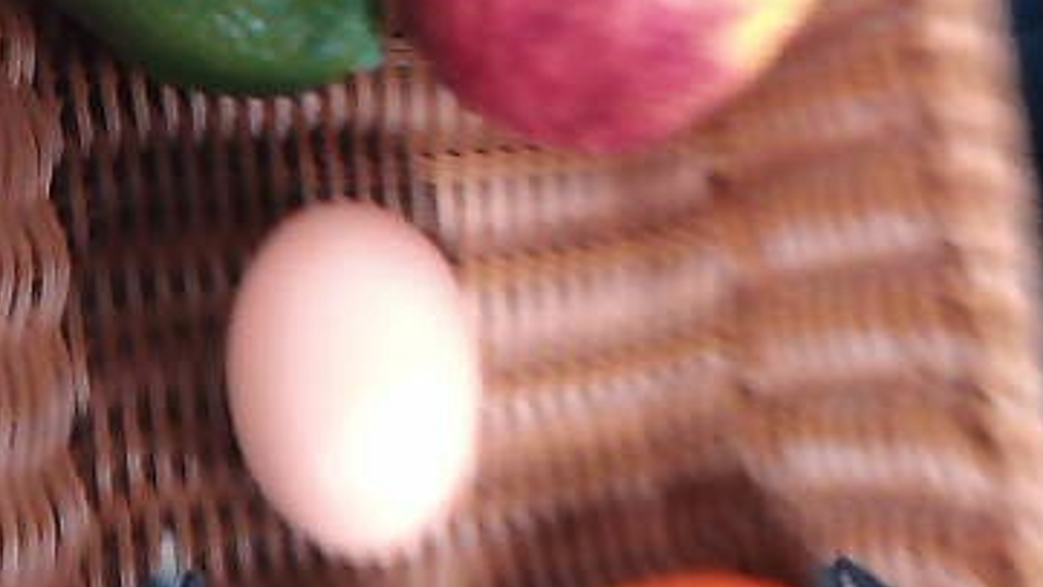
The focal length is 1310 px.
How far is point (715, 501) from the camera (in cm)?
26.6
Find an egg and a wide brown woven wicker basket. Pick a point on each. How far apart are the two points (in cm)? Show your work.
Egg: pixel (351, 336), depth ~ 21.2 cm
Wide brown woven wicker basket: pixel (767, 342), depth ~ 26.1 cm
Gap across the image ~ 7.7 cm
Depth gap = 26.1 - 21.2 = 4.9 cm
Total distance = sqrt(gap across the image**2 + depth gap**2) = sqrt(7.7**2 + 4.9**2) = 9.1 cm
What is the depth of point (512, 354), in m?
0.258
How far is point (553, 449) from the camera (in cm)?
25.9
